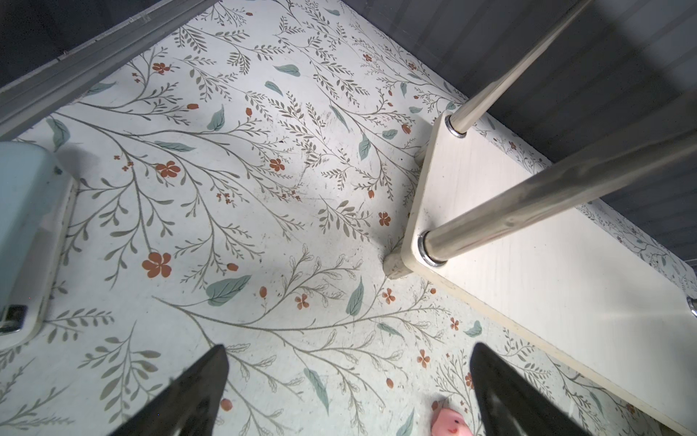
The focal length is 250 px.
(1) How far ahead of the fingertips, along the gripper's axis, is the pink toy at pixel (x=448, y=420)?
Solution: 5.0 centimeters
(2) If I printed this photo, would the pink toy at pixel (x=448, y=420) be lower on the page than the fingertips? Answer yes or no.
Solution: Yes
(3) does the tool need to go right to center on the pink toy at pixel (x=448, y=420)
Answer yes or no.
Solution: Yes
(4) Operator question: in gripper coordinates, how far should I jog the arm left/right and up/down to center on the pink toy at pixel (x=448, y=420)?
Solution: Right by 8.5 centimeters; down by 14.6 centimeters
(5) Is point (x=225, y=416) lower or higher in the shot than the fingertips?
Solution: Lower
